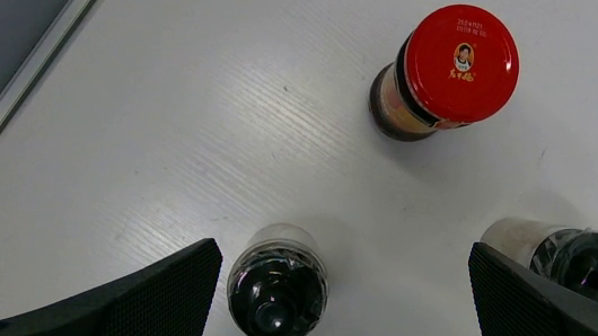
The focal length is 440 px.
Side to side, the width of the red-capped jar is about 0.062 meters.
The red-capped jar appears at a camera distance of 0.242 meters.
The black-capped condiment bottle seen at (x=276, y=280) is at a depth of 0.240 meters.
The estimated distance from the red-capped jar seen at (x=453, y=74) to the black-capped condiment bottle seen at (x=276, y=280) is 0.148 meters.
